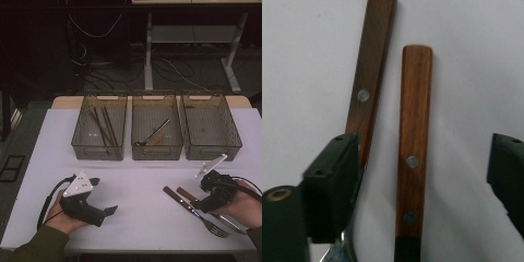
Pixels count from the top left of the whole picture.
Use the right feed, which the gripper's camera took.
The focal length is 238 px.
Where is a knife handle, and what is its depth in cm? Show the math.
Position in the image: (414, 135)
Endpoints: (398, 152), (426, 154)
Apparent size = √((426 - 398)² + (154 - 152)²) = 28 px
True size ≈ 1.4 cm
Distance from the camera = focal length × true size / apparent size = 238 × 1.4 / 28 = 11.9 cm
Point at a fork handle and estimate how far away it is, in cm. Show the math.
Position in the image: (370, 82)
Endpoints: (354, 80), (379, 85)
Apparent size = √((379 - 354)² + (85 - 80)²) = 25 px
True size ≈ 1.3 cm
Distance from the camera = focal length × true size / apparent size = 238 × 1.3 / 25 = 12.4 cm
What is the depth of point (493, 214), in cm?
12.0
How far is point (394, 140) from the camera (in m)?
0.13
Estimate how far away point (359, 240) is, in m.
0.12
